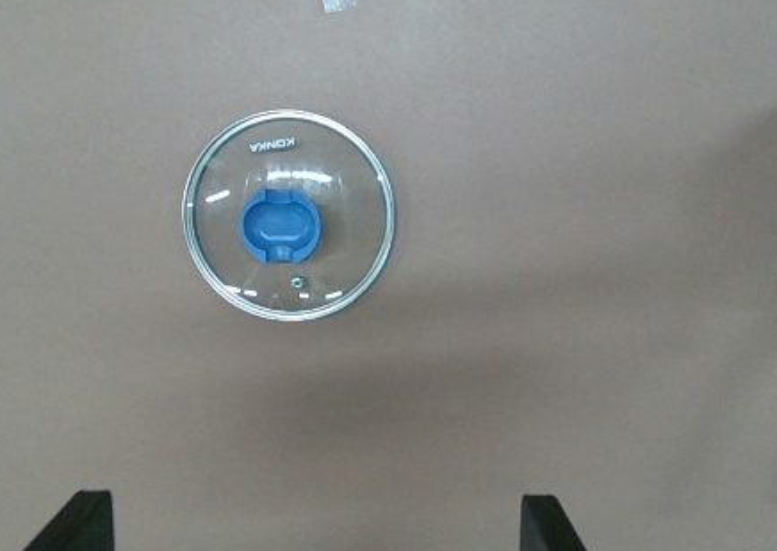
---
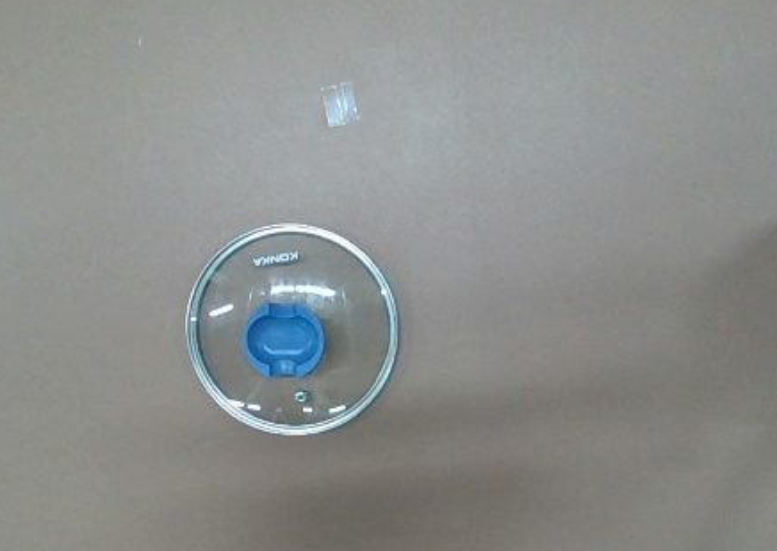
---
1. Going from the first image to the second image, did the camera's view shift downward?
no
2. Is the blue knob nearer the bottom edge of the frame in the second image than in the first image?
yes
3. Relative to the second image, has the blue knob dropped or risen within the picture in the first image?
risen
